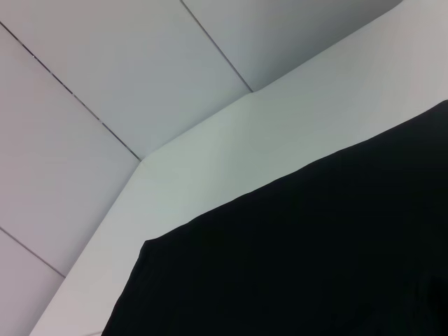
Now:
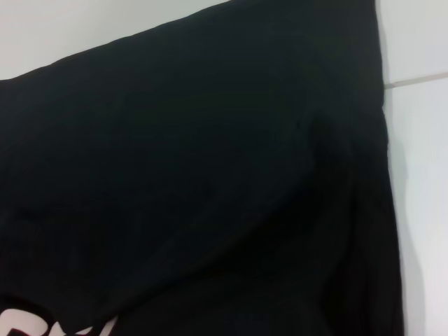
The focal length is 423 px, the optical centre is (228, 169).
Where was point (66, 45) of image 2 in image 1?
[198, 202]
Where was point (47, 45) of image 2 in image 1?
[183, 204]
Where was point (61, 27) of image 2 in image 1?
[192, 186]
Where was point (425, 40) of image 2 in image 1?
out of view
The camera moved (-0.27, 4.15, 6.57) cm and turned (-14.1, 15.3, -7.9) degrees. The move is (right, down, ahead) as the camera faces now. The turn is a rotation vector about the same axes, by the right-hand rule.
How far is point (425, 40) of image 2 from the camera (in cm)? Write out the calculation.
Match in image 1: out of view, so can't triangulate
Depth by eye ~ 32.6 cm
